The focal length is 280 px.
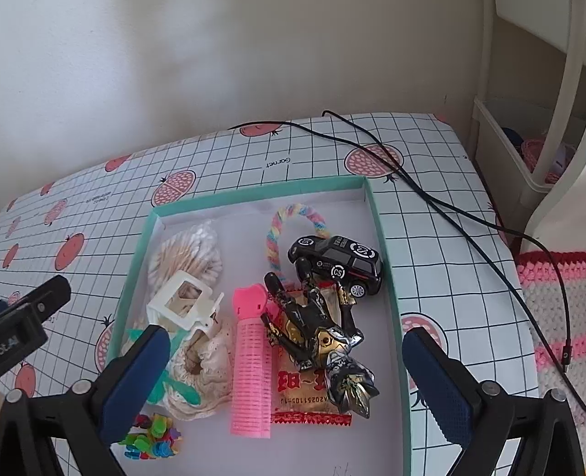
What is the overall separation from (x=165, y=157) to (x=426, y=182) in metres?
0.377

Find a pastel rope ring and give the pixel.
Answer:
(276, 232)

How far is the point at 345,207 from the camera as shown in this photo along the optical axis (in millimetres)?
265

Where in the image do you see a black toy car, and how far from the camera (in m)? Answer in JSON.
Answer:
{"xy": [336, 264], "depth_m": 0.196}

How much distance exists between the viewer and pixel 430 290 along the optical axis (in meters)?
0.205

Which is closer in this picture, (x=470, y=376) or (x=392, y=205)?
(x=470, y=376)

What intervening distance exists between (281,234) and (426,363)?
194mm

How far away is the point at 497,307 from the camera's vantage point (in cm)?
18.1

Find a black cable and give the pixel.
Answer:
[465, 213]

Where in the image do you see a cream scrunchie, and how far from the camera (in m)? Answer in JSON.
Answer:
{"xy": [201, 373], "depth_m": 0.170}

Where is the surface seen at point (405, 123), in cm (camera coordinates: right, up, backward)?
(15.5, 15.7, -34.1)

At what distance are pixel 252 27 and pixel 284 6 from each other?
60 millimetres

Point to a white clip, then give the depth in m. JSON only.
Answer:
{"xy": [183, 302], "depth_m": 0.191}

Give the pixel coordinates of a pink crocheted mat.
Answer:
[557,312]

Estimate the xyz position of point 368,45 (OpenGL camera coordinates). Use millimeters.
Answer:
(116, 290, -340)

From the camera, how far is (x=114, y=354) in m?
0.192

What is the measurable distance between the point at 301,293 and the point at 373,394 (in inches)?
3.46

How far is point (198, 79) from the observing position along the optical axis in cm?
40.6

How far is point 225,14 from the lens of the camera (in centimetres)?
31.3

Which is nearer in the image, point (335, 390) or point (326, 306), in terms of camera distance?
point (335, 390)

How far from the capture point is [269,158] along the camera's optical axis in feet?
1.130

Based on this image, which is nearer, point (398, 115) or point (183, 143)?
point (398, 115)

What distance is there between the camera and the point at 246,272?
0.804 feet
